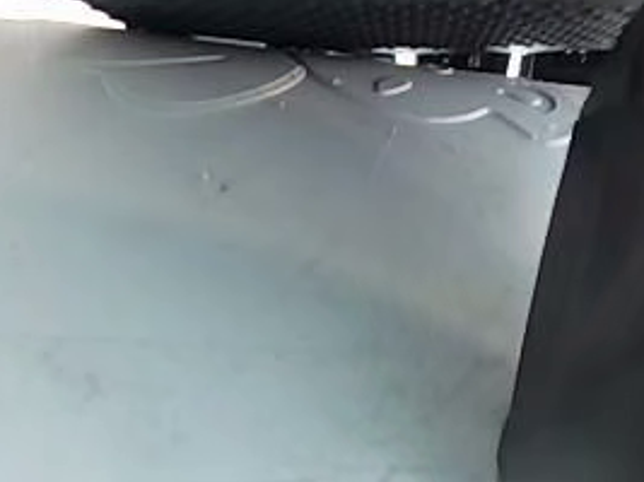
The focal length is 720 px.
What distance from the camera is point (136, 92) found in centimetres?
8.2

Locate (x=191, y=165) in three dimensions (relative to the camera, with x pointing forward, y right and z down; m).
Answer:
(0.078, -0.014, -0.008)

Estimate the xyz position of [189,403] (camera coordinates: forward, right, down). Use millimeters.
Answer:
(75, -13, 17)

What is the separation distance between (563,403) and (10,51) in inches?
2.79

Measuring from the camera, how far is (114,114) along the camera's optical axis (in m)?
0.081

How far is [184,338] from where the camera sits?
0.246ft

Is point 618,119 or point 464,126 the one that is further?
point 464,126

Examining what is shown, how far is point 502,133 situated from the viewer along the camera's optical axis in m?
0.082

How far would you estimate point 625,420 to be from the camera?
0.057 meters

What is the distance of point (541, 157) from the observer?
80mm

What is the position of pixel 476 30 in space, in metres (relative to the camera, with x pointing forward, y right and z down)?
(0.076, 0.016, -0.022)

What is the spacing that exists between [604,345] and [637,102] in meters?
0.020

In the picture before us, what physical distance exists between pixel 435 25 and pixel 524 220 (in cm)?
2.3

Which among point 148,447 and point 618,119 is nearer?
point 618,119

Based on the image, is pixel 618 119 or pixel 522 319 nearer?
pixel 618 119

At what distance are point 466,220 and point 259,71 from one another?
30 mm

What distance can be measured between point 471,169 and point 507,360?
0.070ft

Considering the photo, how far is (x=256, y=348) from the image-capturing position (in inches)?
2.94

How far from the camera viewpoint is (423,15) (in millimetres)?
74

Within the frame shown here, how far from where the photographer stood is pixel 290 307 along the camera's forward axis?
7.5cm
